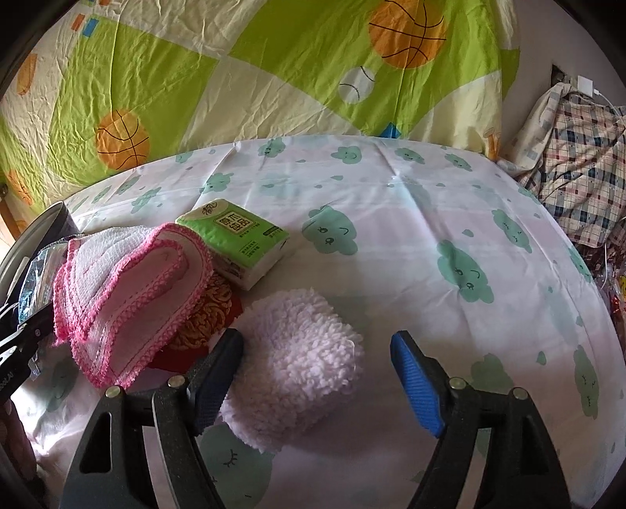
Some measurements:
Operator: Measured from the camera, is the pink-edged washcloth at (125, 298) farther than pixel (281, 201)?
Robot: no
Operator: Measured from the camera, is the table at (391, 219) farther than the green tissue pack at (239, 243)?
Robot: yes
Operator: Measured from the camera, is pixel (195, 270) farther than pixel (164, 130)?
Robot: no
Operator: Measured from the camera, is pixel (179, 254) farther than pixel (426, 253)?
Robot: no
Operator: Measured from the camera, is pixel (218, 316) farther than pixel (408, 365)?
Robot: yes
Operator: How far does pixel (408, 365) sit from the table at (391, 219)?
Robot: about 5.9 in
